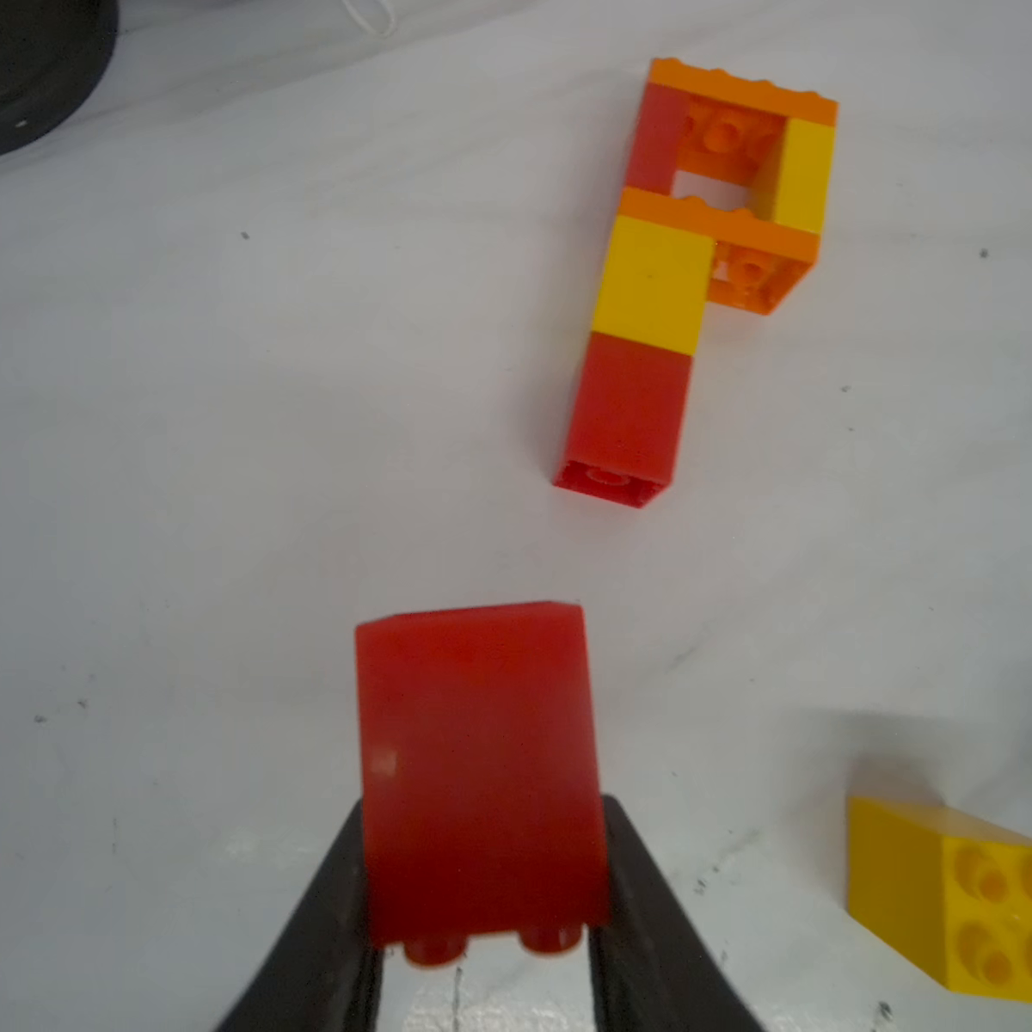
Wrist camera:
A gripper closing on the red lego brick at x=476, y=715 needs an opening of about 0.031 m.
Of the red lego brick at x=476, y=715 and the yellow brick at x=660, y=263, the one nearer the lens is the red lego brick.
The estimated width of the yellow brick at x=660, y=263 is 0.032 m.
